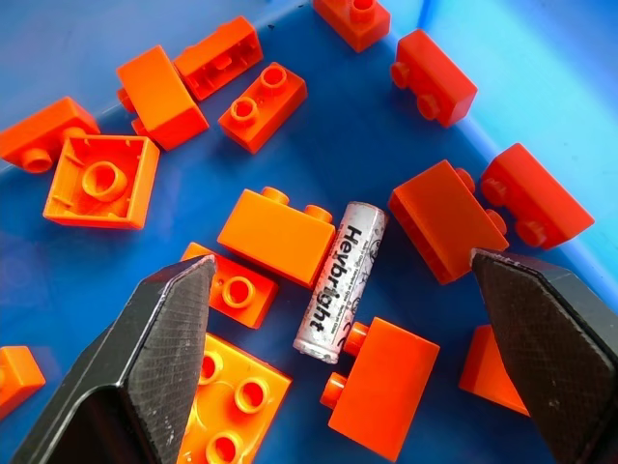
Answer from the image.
I need the width of the battery.
[A] 26 mm
[B] 15 mm
[C] 47 mm
=> B
What distance is the battery from the camera at?
[A] 72 mm
[B] 118 mm
=> B
how long is the battery
[A] 23 mm
[B] 10 mm
[C] 51 mm
[D] 5 mm
=> C
